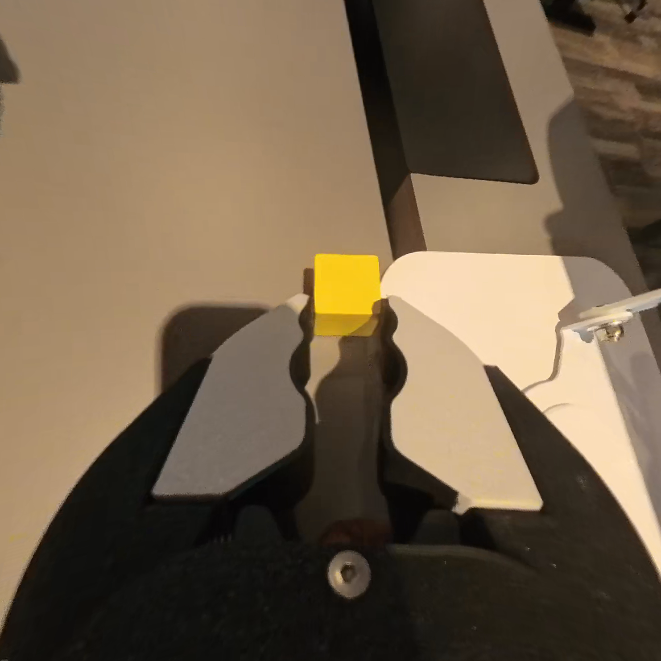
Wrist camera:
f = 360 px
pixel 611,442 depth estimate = 17 centimeters
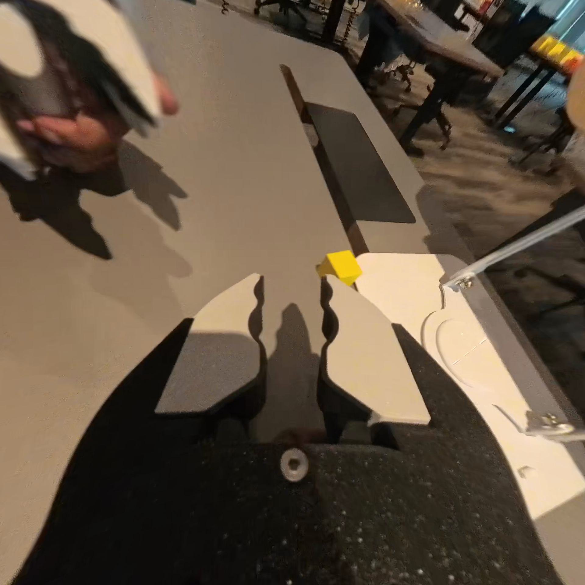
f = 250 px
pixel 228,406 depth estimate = 7 centimeters
